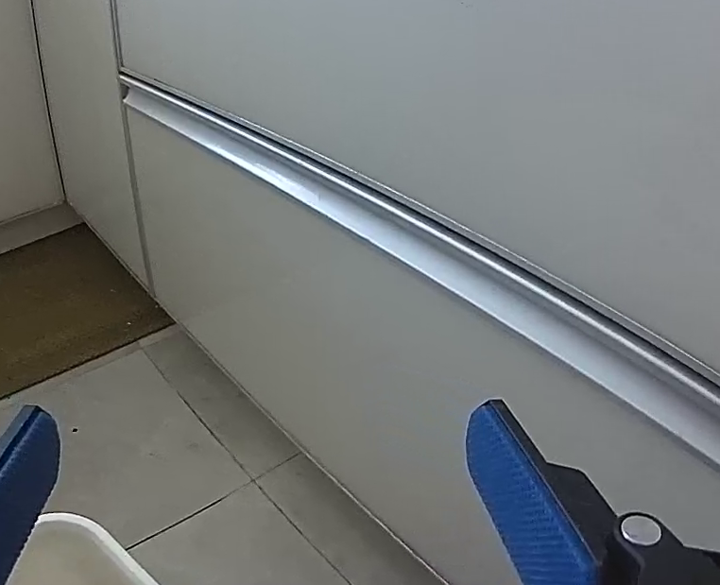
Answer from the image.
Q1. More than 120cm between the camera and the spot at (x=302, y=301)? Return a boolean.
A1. false

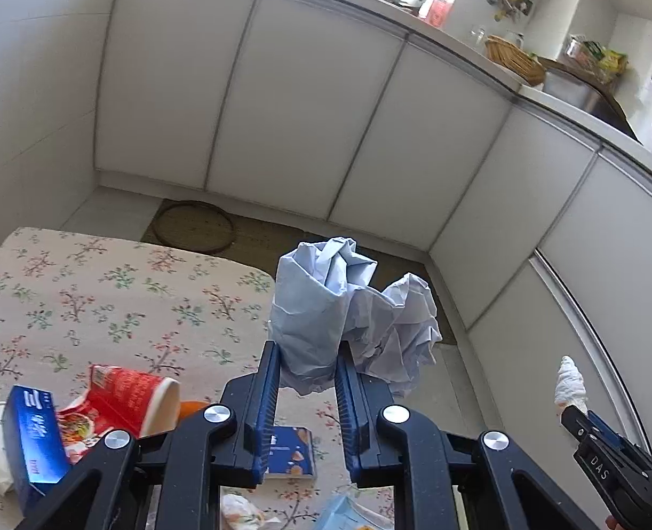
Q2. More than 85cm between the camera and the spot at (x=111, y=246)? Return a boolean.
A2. false

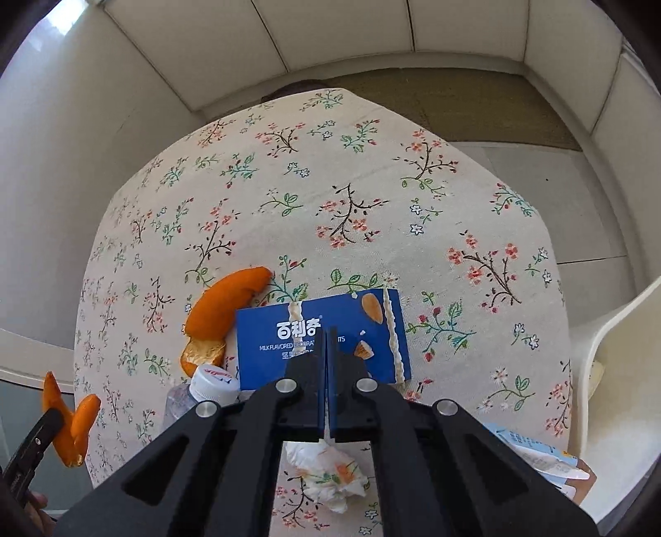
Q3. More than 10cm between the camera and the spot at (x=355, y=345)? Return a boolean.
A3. true

